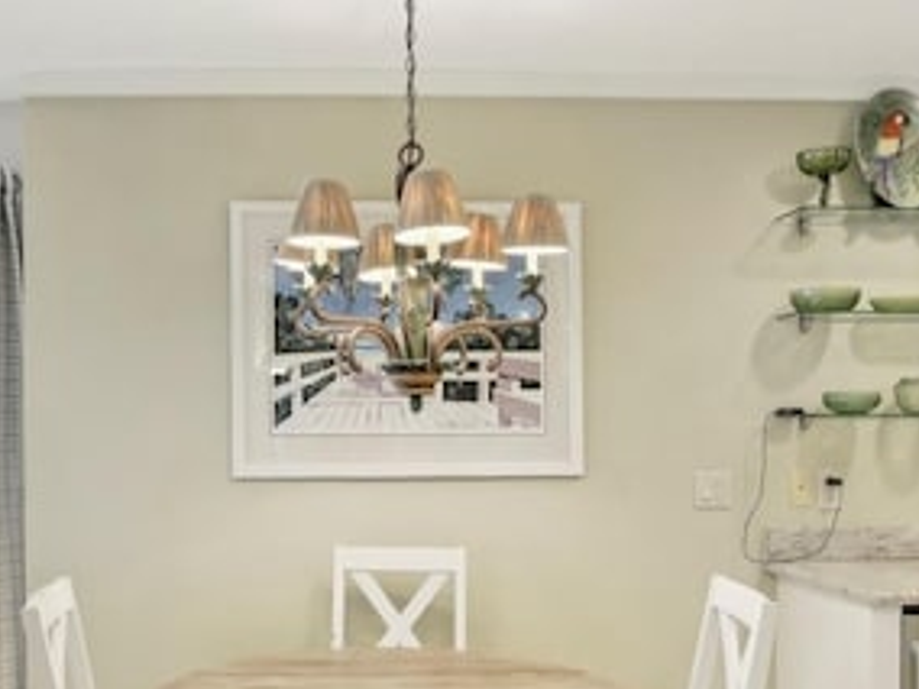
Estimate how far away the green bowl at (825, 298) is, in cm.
294.5
